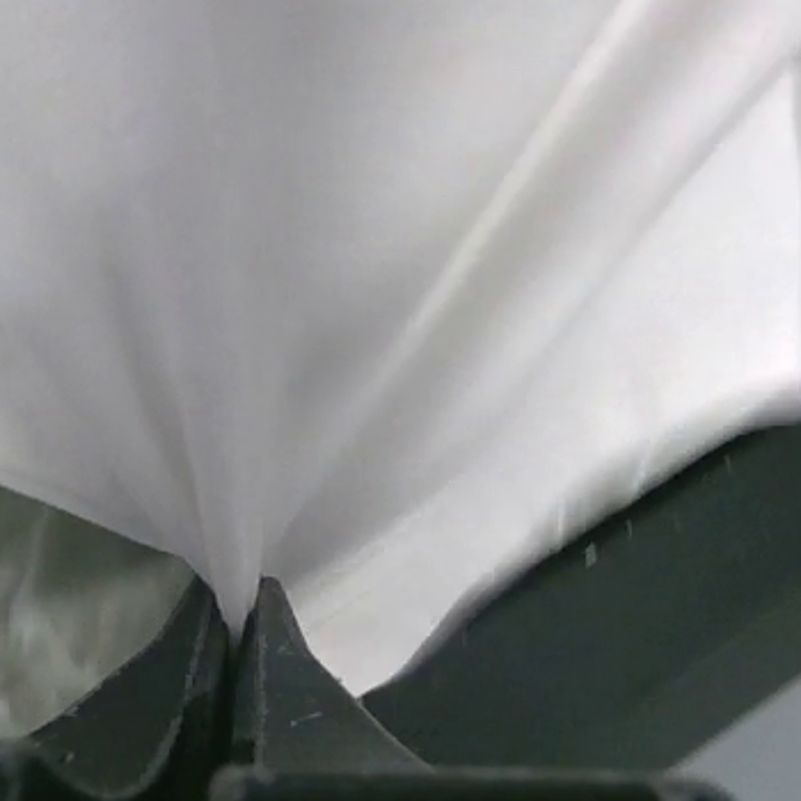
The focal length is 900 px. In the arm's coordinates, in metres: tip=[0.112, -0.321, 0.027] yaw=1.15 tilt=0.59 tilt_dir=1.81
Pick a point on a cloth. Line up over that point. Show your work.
Cloth: at (332, 264)
Going straight down, the gripper lands at: (209, 546)
Gap right in the picture ≈ 0.024 m
Gap up in the picture ≈ 0.048 m
Picture right, in the arm's axes = (cos(yaw), sin(yaw)) = (cos(1.15), sin(1.15)) = (0.408, 0.913)
Picture up, in the arm's axes = (-sin(yaw), cos(yaw)) = (-0.913, 0.408)
Move = gap right × picture right + gap up × picture up = 0.024 × (0.408, 0.913) + 0.048 × (-0.913, 0.408) = (-0.034, 0.041) m
New position = tip + move = (0.112, -0.321) + (-0.034, 0.041) = (0.078, -0.280) m
Distance to move = √((-0.034)² + 0.041²) = 0.053 m
Lined up before the move (within 0.02 m)? 0.053 ≥ 0.02, so no
